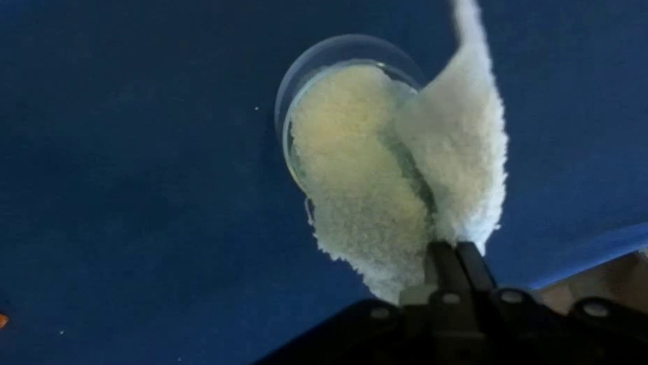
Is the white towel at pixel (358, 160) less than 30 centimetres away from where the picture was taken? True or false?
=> true
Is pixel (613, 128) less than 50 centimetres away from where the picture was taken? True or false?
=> true
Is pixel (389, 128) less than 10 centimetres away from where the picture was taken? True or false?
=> false
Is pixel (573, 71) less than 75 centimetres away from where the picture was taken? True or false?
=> true
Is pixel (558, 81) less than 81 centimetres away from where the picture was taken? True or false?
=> true
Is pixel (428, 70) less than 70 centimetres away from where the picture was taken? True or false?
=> true
